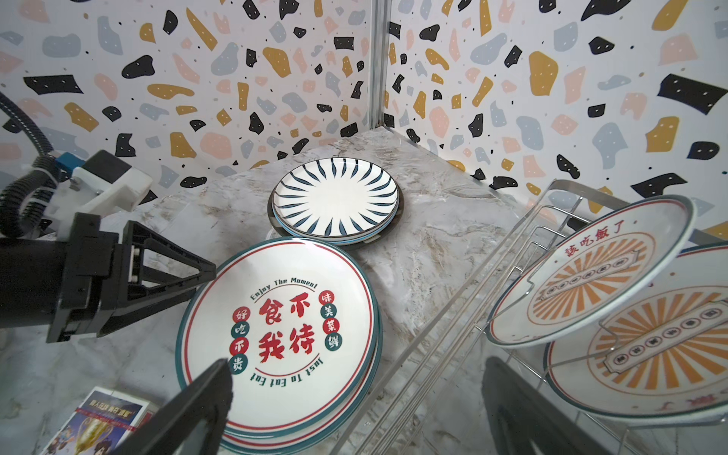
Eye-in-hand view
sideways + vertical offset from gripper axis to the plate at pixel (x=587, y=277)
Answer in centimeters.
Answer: The in-plane displacement from the gripper axis to the plate at pixel (x=587, y=277) amounts to 21.0cm right and 5.5cm down.
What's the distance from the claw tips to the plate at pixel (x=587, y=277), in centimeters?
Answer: Distance is 24.8cm.
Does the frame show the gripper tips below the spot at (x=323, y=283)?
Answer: Yes.
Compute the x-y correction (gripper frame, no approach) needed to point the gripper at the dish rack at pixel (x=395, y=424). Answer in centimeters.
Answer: Aligning the claw with the dish rack at pixel (x=395, y=424) in the end effector's frame takes 3.6cm right and 17.1cm down.
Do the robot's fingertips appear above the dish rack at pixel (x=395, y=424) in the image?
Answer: Yes.
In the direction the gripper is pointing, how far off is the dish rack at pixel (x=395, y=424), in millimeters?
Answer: 70mm along the approach axis.
